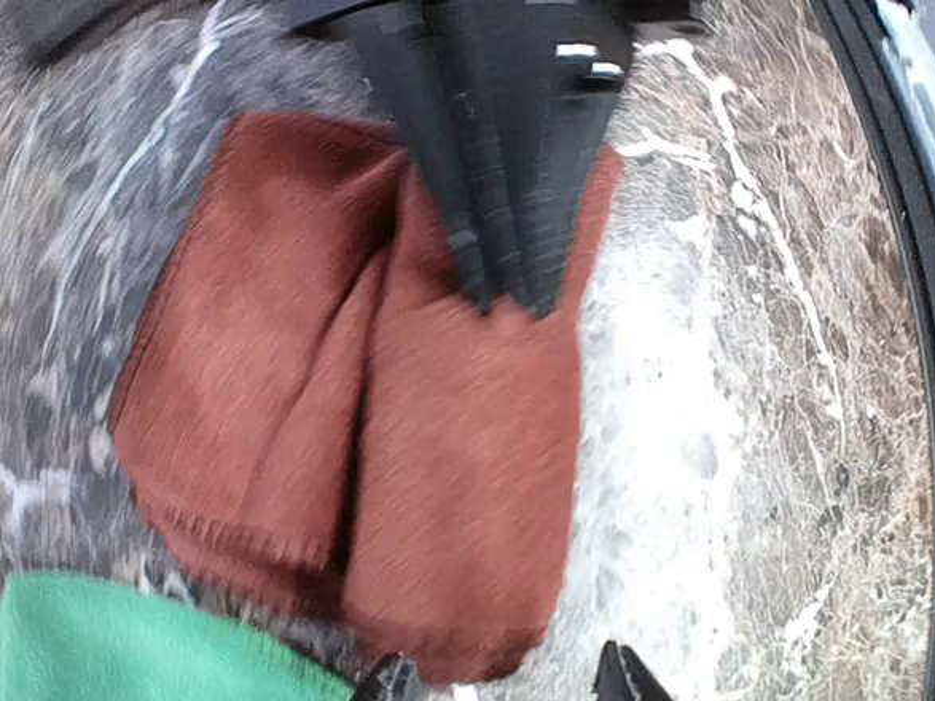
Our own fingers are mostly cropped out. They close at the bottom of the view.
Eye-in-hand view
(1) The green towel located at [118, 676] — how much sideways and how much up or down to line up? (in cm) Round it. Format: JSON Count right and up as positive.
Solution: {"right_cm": -12, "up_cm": -5}
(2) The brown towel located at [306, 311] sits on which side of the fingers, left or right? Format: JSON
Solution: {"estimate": "left"}
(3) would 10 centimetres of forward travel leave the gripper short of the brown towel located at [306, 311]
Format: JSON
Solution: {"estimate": false}
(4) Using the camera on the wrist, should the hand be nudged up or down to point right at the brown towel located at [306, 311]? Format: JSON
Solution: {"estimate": "up"}
